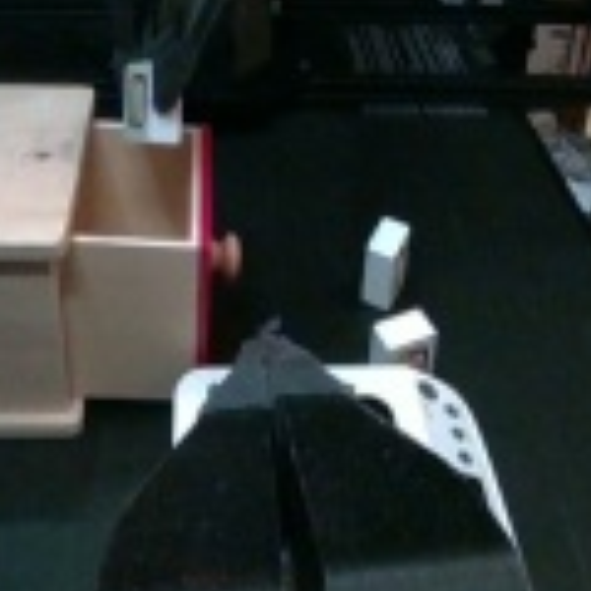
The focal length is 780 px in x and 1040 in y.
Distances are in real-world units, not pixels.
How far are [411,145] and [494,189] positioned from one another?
0.275ft

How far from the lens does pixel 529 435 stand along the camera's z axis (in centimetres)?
49.0

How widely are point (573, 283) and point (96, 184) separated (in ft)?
1.17

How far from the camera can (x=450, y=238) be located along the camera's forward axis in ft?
2.03

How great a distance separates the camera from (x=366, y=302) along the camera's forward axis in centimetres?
56.7

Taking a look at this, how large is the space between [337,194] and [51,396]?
28.7 cm

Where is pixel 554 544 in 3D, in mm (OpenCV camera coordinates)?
(143, 103, 438)

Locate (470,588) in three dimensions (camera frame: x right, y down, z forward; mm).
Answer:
(15, 18, 66)

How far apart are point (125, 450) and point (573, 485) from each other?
0.27 metres

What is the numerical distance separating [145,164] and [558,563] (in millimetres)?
319

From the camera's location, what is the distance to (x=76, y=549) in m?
0.42

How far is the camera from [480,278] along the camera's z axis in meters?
0.59

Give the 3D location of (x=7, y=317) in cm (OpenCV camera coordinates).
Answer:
(-16.4, 0.9, 43.2)

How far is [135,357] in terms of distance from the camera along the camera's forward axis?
46.6 centimetres

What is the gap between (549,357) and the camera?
1.766 feet

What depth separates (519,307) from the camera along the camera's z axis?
570mm

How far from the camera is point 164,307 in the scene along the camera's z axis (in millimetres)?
449

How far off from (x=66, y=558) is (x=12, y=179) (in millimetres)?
167
